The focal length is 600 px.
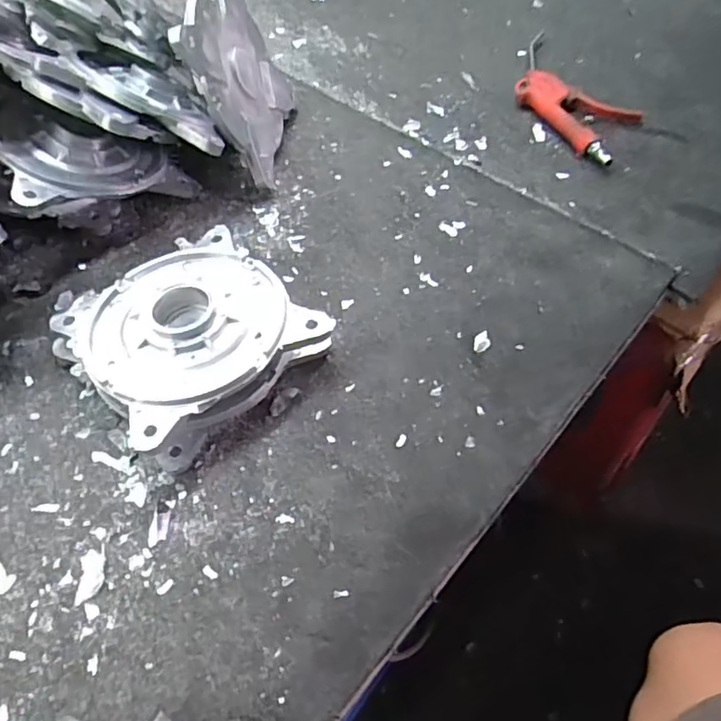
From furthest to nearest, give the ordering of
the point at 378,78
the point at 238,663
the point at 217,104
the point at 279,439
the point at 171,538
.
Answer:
the point at 378,78, the point at 217,104, the point at 279,439, the point at 171,538, the point at 238,663

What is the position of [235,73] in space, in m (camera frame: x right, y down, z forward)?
(-0.104, -0.240, 0.502)

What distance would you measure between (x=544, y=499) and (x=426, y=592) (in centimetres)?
66.1

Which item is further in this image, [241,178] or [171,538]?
[241,178]

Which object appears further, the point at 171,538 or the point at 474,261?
the point at 474,261

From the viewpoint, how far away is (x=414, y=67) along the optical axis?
0.652 m

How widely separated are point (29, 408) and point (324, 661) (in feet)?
0.852

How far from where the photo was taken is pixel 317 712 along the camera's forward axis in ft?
1.024

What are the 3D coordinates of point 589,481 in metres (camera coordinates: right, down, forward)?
(0.348, 0.184, 0.911)

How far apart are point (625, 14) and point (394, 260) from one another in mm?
472

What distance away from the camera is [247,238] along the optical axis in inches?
19.94

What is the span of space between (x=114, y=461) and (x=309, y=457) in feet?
0.414

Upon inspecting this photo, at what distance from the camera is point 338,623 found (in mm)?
337

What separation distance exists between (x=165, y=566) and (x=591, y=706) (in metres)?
0.829

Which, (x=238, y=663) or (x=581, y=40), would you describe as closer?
(x=238, y=663)

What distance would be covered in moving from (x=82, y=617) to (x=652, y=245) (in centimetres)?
49.4

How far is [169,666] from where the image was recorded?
324 millimetres

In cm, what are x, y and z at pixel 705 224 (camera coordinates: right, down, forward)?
(28.8, -11.3, 50.3)

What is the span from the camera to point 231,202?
1.743 ft

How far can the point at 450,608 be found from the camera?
962mm

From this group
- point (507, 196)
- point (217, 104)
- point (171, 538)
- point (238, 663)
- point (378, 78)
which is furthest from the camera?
point (378, 78)

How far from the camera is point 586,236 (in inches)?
19.85

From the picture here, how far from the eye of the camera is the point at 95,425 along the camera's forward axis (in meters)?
0.405
